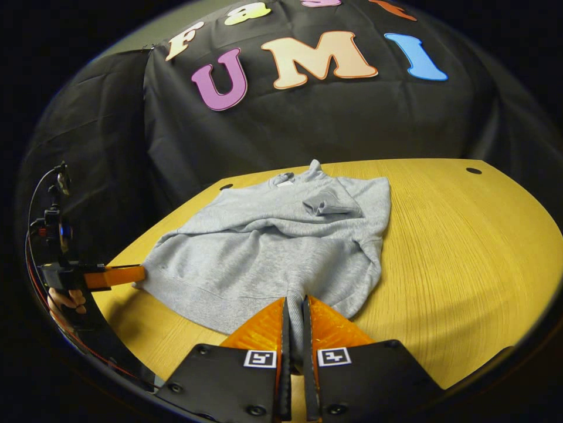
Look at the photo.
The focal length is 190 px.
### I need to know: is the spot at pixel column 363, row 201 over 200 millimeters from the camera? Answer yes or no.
Yes.

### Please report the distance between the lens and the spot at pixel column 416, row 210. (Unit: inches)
10.6 inches.

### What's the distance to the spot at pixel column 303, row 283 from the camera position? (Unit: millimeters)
152 millimeters.

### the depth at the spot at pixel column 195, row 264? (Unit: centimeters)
27.3 centimeters.

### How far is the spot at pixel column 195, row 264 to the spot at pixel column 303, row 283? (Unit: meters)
0.203 meters.

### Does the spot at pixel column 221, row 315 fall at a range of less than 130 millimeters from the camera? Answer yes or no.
No.

